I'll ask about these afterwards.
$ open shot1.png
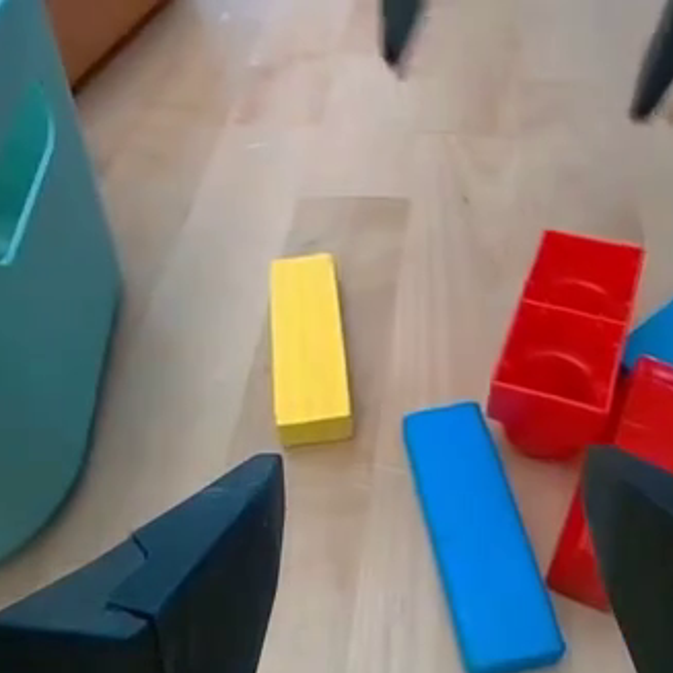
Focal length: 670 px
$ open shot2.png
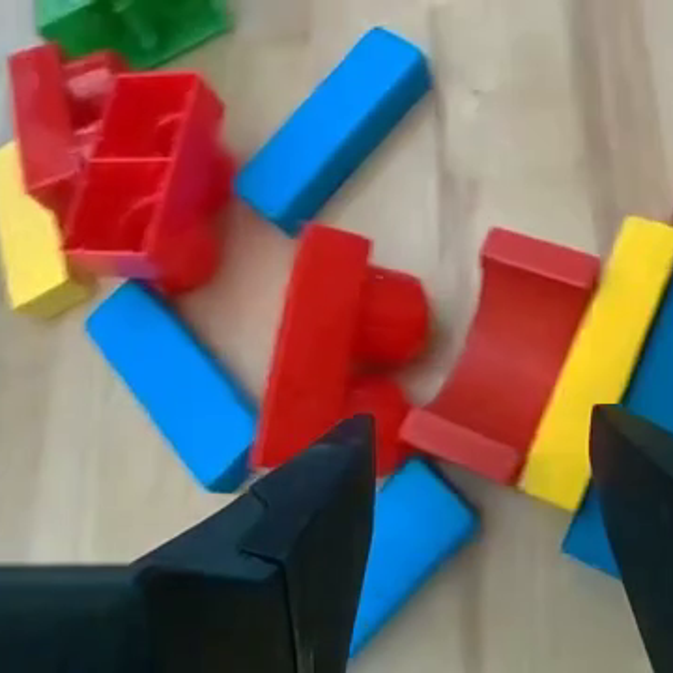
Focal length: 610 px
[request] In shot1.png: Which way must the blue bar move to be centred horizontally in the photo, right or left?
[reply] left
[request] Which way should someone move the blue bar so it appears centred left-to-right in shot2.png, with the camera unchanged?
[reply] right
